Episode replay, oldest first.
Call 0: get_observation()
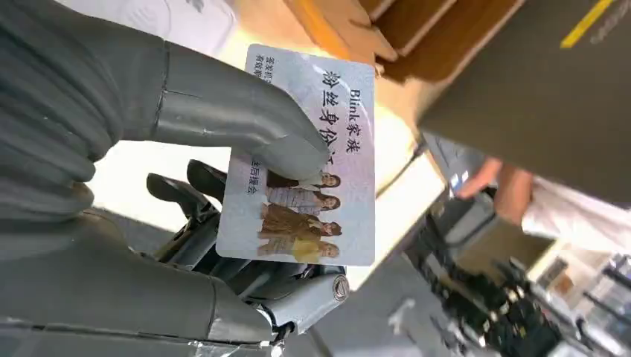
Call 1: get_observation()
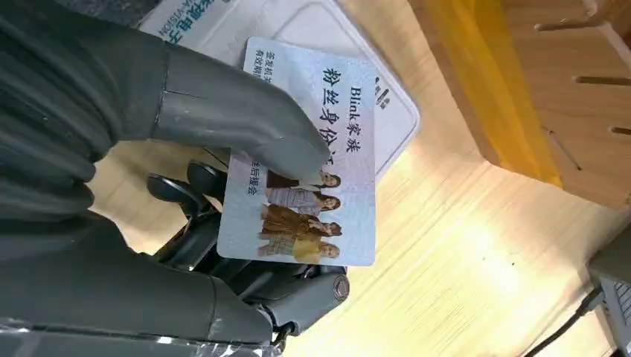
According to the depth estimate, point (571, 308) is 38.8 cm from the camera.
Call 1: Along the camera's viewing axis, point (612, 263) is 34.6 cm out.
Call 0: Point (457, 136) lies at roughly 41.6 cm from the camera.
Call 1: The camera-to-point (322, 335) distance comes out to 26.9 cm.
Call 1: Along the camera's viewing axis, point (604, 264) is 35.0 cm out.
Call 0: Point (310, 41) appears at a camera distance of 33.7 cm.
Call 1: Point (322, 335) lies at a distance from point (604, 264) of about 32.4 cm.
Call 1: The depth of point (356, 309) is 27.3 cm.
